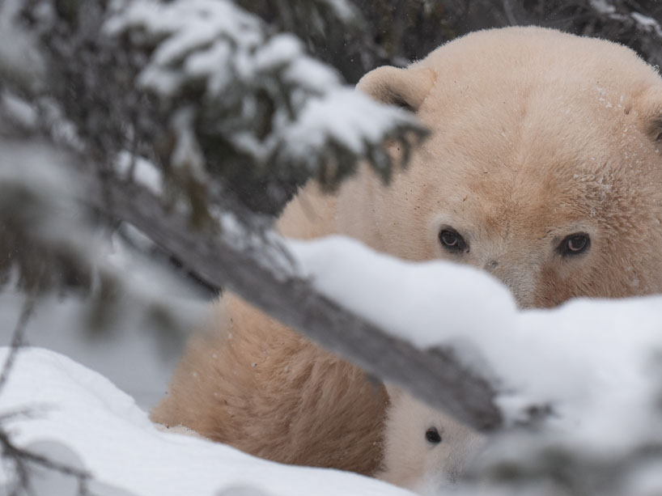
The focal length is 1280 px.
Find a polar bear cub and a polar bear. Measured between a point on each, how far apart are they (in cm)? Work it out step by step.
Polar bear cub: at (424, 445), depth ≈ 137.2 cm
Polar bear: at (497, 207), depth ≈ 127.3 cm
Gap in the image plane ≈ 25.9 cm
Depth gap = 137.2 - 127.3 = 9.9 cm
Straight-line distance = √(gap in the image plane² + depth gap²) = √(25.9² + 9.9²) = 27.7 cm
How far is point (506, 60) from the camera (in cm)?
139.2
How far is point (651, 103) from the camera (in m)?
1.324
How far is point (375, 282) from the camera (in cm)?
87.7
